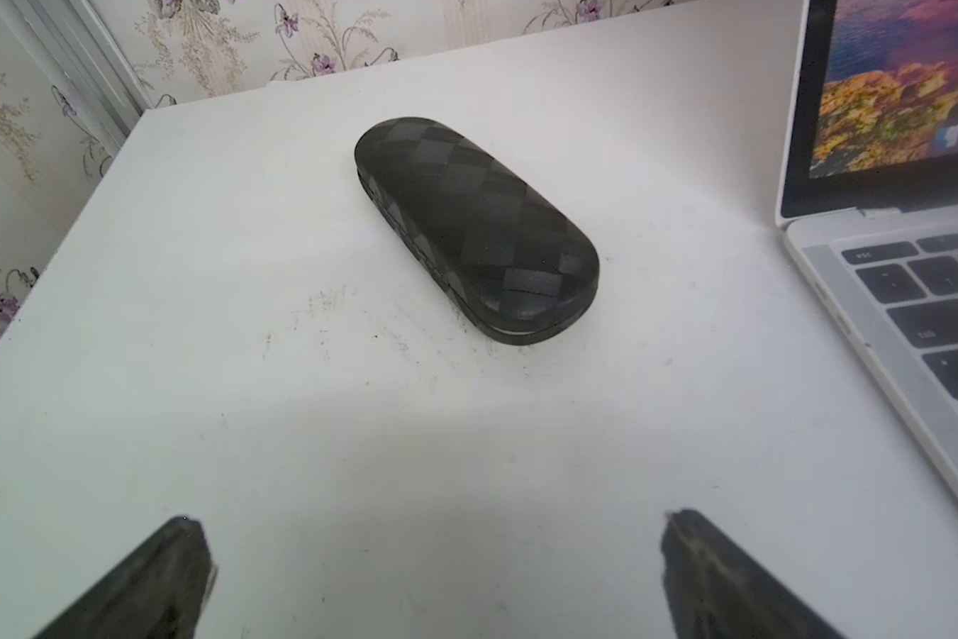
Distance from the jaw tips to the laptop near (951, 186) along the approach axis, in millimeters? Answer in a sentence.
Looking down the gripper's axis, the fingertips are behind the laptop near (951, 186) by 134 mm.

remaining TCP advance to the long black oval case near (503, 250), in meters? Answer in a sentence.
The fingertips would draw level with the long black oval case near (503, 250) after a forward move of 0.119 m.

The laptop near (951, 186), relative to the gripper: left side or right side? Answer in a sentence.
In the photo, the laptop near (951, 186) is found to the right of the gripper.

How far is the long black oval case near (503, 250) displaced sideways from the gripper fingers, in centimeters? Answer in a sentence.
The off-center distance of the long black oval case near (503, 250) from the gripper centerline is 2.8 cm right.

